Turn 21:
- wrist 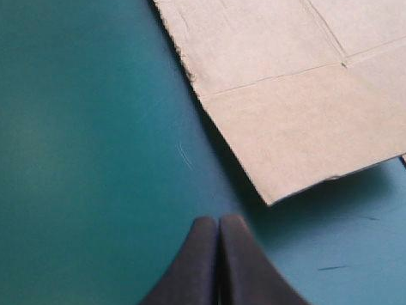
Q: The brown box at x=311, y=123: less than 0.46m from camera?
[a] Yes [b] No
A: [a] Yes
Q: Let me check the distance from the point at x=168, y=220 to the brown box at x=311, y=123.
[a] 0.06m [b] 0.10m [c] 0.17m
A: [b] 0.10m
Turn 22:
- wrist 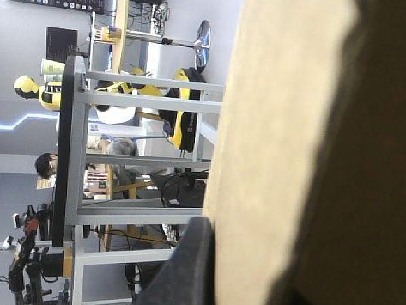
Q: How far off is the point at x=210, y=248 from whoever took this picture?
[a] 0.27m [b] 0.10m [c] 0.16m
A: [b] 0.10m
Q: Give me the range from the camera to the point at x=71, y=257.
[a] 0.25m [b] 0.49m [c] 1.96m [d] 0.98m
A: [c] 1.96m
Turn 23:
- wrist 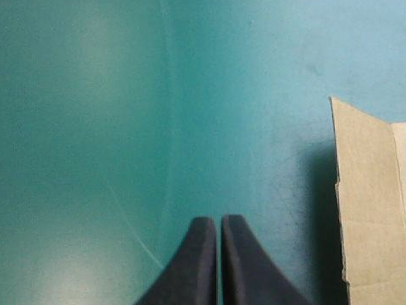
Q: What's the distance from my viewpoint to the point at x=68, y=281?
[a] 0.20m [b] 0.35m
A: [b] 0.35m
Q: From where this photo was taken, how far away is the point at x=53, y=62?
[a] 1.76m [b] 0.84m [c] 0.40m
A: [c] 0.40m
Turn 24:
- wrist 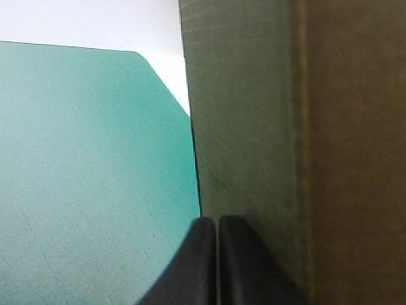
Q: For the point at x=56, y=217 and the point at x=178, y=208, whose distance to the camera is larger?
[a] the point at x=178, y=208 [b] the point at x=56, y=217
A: [a] the point at x=178, y=208
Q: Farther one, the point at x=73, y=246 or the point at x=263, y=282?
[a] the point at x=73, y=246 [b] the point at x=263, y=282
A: [a] the point at x=73, y=246
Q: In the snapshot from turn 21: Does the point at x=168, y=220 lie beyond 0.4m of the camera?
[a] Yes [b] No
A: [b] No
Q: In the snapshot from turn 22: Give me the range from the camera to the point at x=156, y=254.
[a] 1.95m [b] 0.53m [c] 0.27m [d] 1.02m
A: [a] 1.95m
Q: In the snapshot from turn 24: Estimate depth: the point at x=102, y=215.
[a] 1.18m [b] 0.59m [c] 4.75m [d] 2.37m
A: [b] 0.59m
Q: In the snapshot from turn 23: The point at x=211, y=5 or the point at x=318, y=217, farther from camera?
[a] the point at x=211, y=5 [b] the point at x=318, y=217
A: [a] the point at x=211, y=5
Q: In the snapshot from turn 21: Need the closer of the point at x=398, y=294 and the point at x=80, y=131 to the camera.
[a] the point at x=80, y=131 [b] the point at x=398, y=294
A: [b] the point at x=398, y=294
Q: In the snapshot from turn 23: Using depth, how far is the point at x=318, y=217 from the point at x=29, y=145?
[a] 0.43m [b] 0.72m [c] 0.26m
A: [c] 0.26m
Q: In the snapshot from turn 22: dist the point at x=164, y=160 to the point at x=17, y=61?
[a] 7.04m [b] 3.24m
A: [b] 3.24m
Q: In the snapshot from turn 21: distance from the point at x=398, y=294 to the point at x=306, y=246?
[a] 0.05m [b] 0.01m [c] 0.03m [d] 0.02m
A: [a] 0.05m
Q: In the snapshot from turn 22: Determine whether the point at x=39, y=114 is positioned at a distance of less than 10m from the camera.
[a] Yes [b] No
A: [a] Yes
